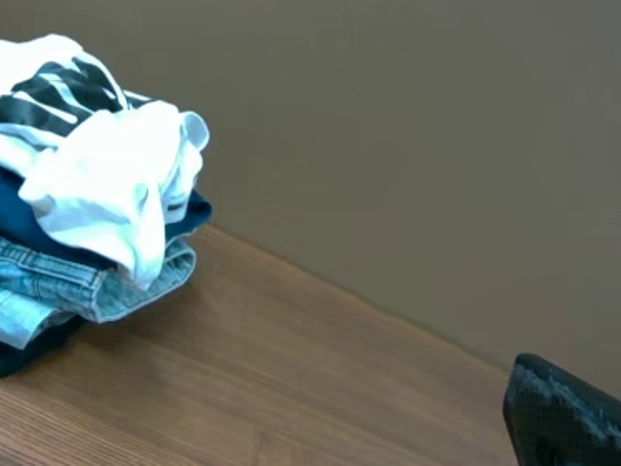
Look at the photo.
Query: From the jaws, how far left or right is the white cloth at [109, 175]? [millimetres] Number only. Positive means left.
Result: +85
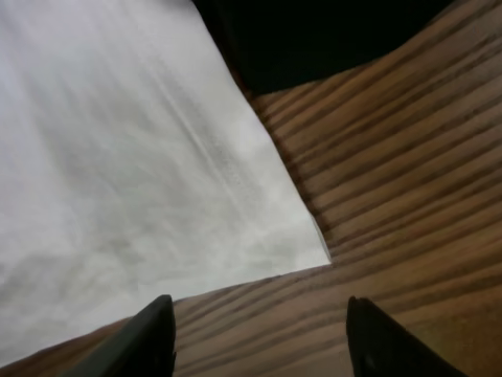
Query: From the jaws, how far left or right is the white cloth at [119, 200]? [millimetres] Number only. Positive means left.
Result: +66
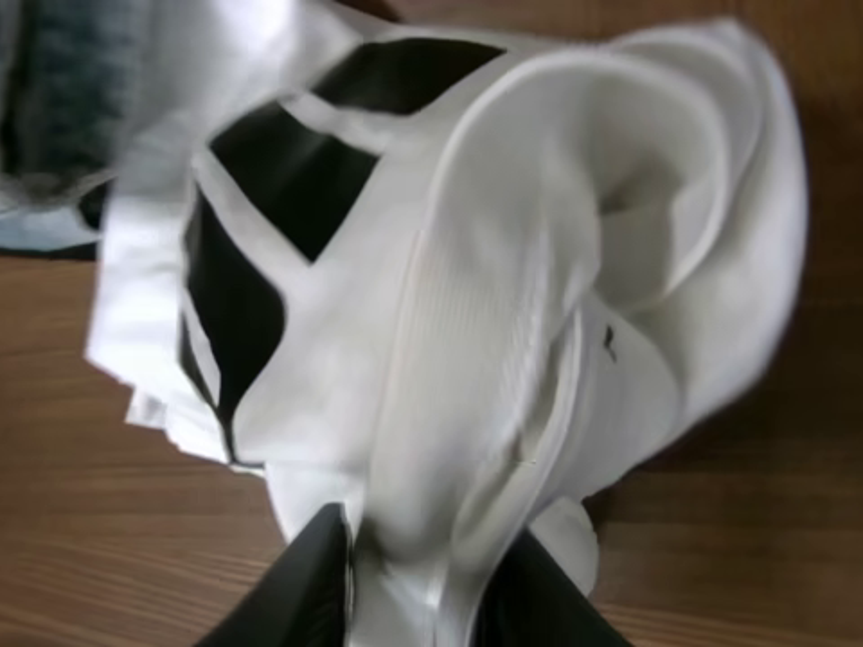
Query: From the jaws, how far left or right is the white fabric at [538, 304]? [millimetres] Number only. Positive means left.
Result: -17
